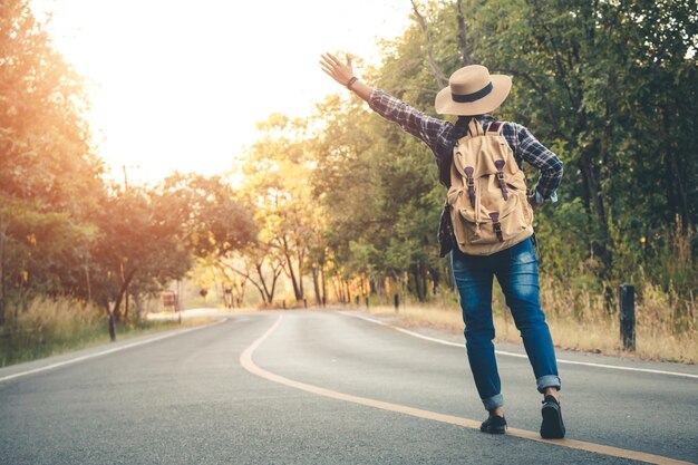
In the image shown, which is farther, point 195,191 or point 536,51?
point 195,191

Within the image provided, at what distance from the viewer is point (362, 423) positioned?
15.4 feet

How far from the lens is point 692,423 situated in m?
4.30

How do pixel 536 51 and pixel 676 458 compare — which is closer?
pixel 676 458

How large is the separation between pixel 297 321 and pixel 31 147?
1363cm

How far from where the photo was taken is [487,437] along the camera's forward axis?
157 inches

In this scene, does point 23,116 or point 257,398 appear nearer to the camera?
point 257,398

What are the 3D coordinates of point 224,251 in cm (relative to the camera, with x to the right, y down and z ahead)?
(-613, 93, 3450)

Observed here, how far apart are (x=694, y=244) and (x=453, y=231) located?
30.5 feet

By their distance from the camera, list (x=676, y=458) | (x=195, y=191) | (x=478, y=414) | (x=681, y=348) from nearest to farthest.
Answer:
(x=676, y=458) < (x=478, y=414) < (x=681, y=348) < (x=195, y=191)

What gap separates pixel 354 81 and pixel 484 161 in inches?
44.0

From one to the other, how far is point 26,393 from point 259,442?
15.5 feet

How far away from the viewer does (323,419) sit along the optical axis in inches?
194

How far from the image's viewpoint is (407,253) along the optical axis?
30.8 meters

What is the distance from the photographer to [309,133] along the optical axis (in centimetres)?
4909

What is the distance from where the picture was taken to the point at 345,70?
4508 millimetres

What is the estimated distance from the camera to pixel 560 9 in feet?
45.1

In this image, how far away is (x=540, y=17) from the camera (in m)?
13.8

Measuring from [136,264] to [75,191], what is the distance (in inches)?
442

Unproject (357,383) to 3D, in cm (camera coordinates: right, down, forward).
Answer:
(9, 154, 716)

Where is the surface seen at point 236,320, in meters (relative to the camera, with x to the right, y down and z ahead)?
(-5.76, 4.53, 36.00)

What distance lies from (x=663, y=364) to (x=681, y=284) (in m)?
3.26

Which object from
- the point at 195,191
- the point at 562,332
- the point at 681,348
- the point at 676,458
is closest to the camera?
the point at 676,458
